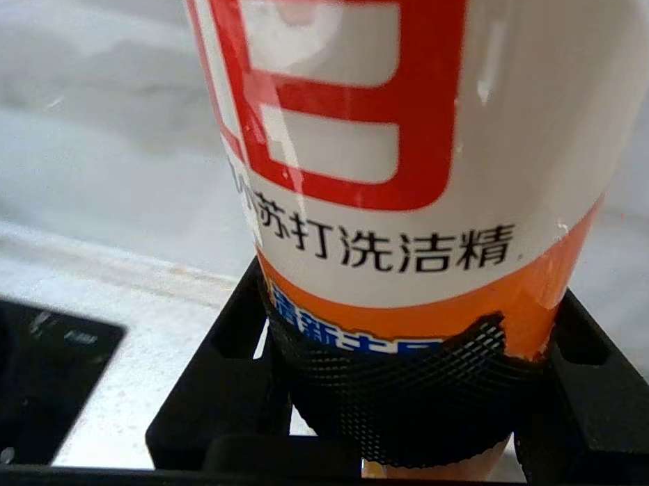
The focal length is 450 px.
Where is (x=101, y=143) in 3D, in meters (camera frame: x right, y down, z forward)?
(-0.201, -0.090, 0.426)

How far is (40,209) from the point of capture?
51.0 cm

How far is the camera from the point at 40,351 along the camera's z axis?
50.7 centimetres

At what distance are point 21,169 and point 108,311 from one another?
0.179 m

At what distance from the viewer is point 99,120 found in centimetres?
40.4

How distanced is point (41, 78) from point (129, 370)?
0.985ft

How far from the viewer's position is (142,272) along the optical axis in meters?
0.571

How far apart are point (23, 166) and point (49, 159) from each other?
33 millimetres

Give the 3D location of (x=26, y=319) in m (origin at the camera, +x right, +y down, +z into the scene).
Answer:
(-0.332, 0.086, 0.528)

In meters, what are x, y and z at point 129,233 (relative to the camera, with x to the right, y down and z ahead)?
(-0.217, -0.011, 0.523)

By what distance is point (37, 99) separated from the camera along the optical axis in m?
0.396

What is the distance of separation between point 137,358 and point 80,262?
0.475ft

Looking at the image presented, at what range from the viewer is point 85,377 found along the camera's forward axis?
1.622 ft

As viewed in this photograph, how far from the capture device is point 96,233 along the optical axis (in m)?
0.530

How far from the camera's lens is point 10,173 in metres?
0.471

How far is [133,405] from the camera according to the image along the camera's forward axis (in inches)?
19.05

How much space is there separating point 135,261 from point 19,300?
133 mm
